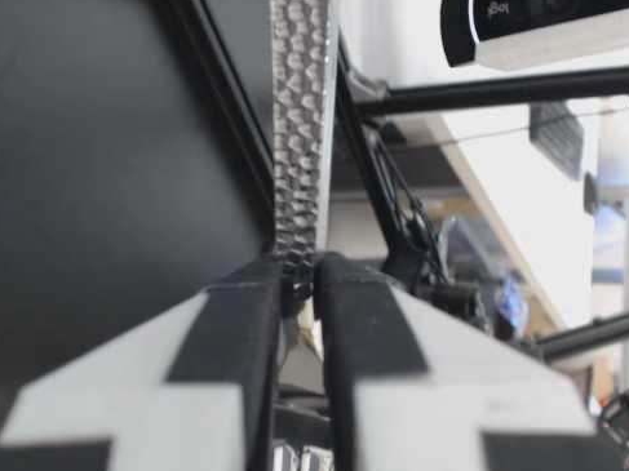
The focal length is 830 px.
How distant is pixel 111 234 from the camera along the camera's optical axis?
45.5 centimetres

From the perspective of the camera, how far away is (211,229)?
21.19 inches

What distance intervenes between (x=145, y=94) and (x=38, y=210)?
10.9 centimetres

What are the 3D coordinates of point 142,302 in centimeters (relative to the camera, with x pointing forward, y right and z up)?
(47.7, -9.9, -3.9)

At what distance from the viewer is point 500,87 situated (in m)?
0.758

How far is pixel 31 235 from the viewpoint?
40.5 cm

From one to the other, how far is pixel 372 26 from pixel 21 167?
1.428 ft

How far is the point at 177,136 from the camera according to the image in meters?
0.508

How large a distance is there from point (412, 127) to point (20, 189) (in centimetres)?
55.2

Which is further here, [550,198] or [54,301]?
[550,198]

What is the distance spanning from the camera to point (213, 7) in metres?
0.525

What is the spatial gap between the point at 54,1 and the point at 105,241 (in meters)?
0.128

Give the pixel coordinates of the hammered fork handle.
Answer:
(304, 88)

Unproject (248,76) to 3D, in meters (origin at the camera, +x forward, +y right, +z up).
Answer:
(0.568, -0.045, 0.110)

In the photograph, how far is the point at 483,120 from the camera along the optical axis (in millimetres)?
1044

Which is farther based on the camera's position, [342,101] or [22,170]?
[342,101]

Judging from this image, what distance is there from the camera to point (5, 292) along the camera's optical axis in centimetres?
39.0

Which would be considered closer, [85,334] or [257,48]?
[85,334]
